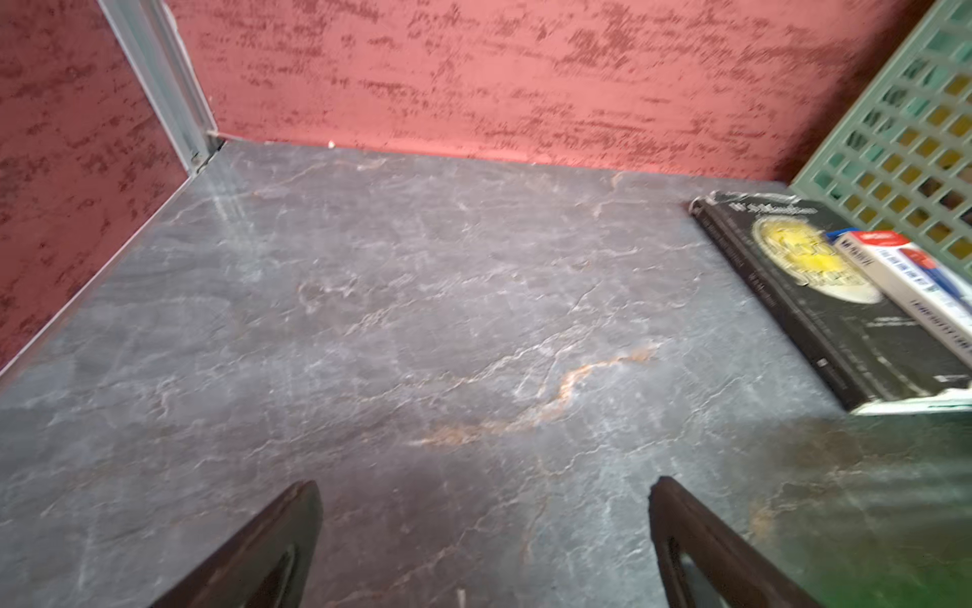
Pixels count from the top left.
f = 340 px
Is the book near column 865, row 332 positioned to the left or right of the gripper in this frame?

Right.

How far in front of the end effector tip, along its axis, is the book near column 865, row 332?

Approximately 5.9 inches.

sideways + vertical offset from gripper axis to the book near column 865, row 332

11.0 inches to the right / 1.7 inches down.

